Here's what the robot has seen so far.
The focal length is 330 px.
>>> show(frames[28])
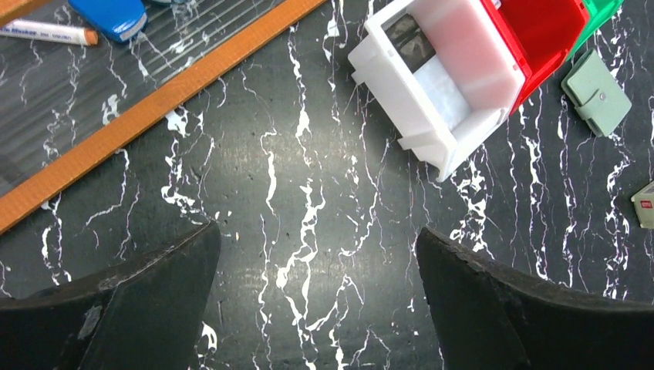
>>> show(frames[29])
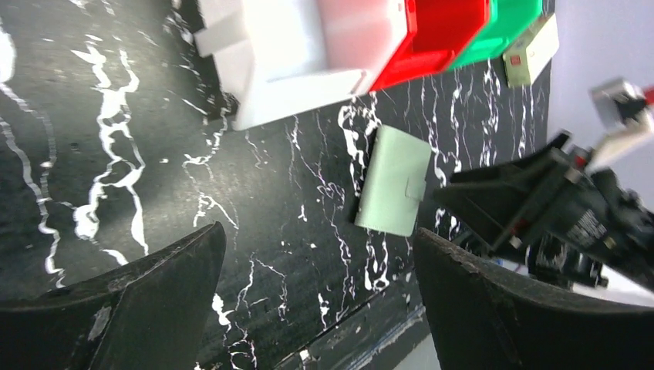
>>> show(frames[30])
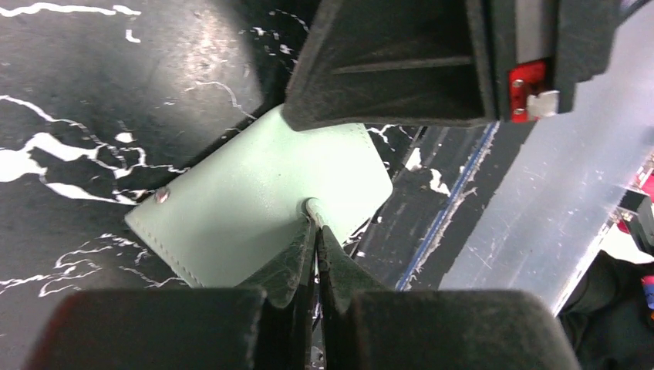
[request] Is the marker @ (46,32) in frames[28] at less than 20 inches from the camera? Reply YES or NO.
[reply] YES.
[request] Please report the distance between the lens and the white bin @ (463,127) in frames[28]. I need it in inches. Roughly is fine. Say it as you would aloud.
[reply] Fifteen inches.
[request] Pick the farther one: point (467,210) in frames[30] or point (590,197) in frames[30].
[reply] Point (590,197) in frames[30].
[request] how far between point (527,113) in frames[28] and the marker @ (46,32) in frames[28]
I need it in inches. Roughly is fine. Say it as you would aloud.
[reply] Twenty-one inches.
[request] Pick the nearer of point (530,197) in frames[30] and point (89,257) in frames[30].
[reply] Point (89,257) in frames[30].
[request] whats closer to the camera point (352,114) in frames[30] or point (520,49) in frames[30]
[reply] Point (520,49) in frames[30].
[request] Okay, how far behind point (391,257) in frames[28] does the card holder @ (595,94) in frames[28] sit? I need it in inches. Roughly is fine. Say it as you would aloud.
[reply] Three inches.
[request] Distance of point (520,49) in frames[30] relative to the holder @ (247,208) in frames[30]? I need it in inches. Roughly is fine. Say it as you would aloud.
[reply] Four inches.
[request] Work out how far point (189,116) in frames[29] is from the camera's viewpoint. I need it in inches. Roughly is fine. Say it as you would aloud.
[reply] Nine inches.
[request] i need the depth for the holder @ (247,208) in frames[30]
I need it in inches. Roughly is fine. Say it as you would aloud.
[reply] Six inches.
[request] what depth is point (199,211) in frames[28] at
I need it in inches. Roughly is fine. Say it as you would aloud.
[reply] Thirteen inches.
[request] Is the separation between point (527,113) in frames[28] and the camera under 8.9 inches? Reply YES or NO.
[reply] NO.
